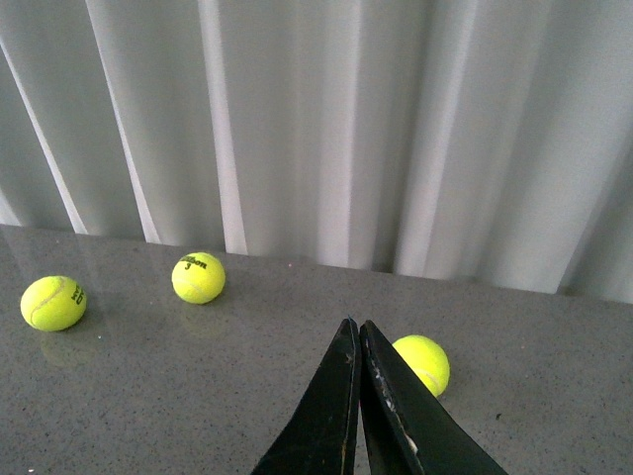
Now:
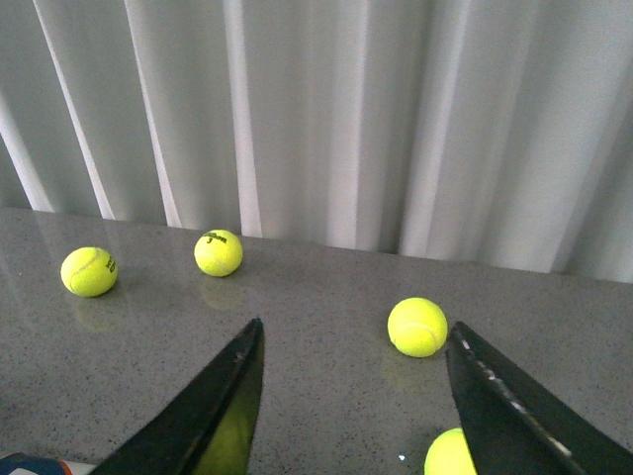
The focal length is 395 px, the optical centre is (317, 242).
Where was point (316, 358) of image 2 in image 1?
hidden
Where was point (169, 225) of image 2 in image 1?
[147, 240]
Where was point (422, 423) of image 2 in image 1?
out of view
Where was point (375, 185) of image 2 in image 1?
[369, 201]
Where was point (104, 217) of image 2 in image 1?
[76, 231]
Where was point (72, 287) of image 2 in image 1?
[33, 323]
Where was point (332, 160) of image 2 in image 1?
[322, 174]
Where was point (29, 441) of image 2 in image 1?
out of view
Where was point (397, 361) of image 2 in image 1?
hidden
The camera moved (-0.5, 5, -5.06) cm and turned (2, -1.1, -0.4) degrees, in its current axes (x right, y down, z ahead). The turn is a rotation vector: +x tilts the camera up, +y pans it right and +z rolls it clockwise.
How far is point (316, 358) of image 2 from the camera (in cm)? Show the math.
Match in image 1: hidden, so can't triangulate
Depth ≈ 46.0 cm
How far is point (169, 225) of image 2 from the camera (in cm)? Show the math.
Match in image 1: (147, 240)
Lens distortion: small
With the camera's turn undone = (147, 240) rotated by (-2, 1.1, 0.4) degrees = (156, 253)
Shift in y = 253 - 225 = 28 px
Pixels from centre = 253 - 242 = 11 px
Depth = (focal length × move down - pixels from centre × move ahead) / shift = (395 × 5 - 11 × (-5.06)) / 28 = (1975 - (-55.66)) / 28 = 2030.66 / 28 = 72.5 cm
